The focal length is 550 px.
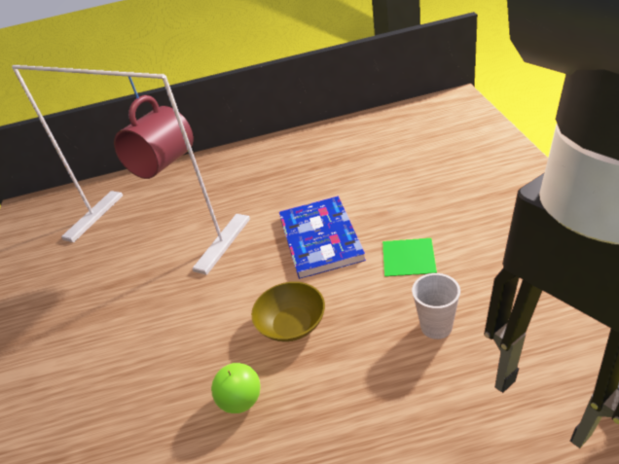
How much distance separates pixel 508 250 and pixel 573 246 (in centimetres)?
4.6

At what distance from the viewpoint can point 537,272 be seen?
1.104 ft

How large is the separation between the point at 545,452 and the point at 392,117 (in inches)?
33.25

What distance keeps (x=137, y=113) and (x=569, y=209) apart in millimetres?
1117

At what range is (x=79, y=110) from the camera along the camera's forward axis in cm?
121.2

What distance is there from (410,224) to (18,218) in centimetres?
86.6

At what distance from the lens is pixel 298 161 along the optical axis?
4.032 ft

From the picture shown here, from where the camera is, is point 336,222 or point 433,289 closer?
point 433,289

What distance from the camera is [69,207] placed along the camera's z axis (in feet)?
4.054

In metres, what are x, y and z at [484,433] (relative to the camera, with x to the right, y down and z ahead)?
(0.220, 0.254, 0.695)

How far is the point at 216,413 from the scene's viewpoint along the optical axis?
0.778 m

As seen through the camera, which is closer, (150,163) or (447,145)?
(150,163)

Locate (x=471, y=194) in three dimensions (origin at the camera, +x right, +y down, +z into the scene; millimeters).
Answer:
(309, -72, 1051)

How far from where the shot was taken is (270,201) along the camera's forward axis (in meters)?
1.134

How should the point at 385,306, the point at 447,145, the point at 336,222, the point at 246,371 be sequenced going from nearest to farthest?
the point at 246,371
the point at 385,306
the point at 336,222
the point at 447,145

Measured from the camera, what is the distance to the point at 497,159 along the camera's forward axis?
1.121 m

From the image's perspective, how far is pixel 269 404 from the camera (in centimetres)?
77.6

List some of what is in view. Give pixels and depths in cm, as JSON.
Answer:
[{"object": "book", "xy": [320, 237], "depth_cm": 99.8}, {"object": "bowl", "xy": [288, 311], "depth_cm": 89.5}, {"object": "cup", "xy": [436, 295], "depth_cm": 82.1}, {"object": "tile", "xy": [409, 257], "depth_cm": 94.7}]
